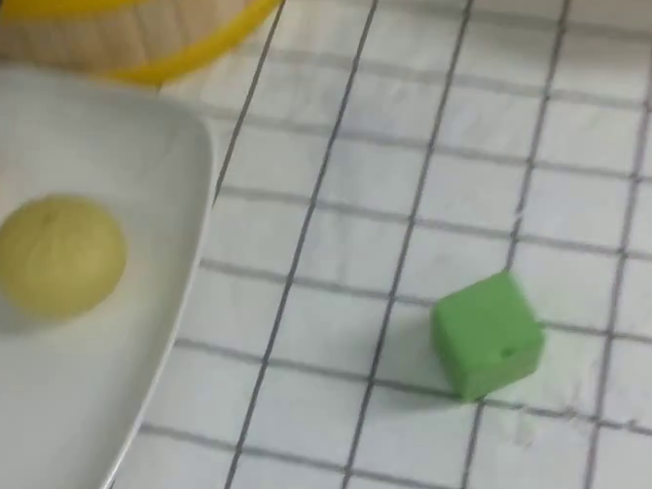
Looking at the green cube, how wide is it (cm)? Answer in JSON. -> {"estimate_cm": 4.2}
